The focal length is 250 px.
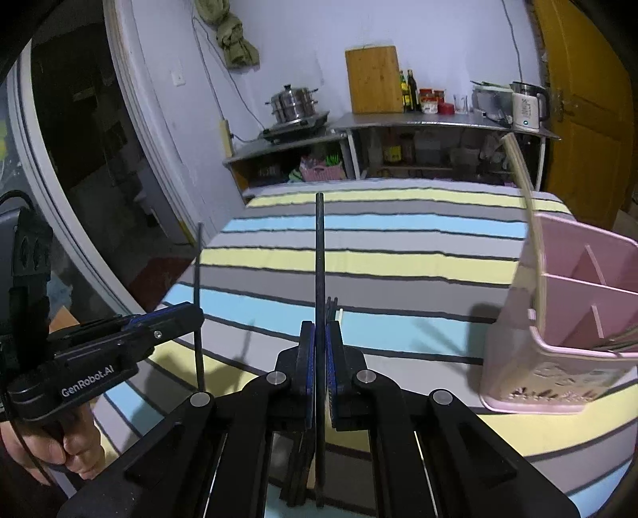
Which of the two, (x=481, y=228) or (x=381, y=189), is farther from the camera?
(x=381, y=189)

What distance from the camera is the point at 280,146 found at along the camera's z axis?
114.7 centimetres

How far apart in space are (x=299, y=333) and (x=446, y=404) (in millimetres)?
226

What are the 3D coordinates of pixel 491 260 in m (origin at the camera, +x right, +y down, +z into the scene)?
(0.241, -0.009, 0.275)

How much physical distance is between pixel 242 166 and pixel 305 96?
1.907 ft

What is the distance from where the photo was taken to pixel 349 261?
13.62 inches

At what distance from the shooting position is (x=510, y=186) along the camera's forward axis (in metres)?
1.01

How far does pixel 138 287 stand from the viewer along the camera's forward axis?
1797 mm

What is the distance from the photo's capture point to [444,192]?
43.1cm

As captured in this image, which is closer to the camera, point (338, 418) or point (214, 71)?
point (338, 418)

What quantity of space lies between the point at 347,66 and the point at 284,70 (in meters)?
0.42

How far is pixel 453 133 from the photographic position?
114.3cm

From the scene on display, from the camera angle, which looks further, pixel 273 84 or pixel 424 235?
pixel 273 84

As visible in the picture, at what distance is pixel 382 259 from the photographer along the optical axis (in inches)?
13.06

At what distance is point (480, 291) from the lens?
24.7 centimetres

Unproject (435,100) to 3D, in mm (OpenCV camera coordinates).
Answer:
(677, -951, 1036)

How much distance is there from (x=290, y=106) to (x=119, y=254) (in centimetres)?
293.4

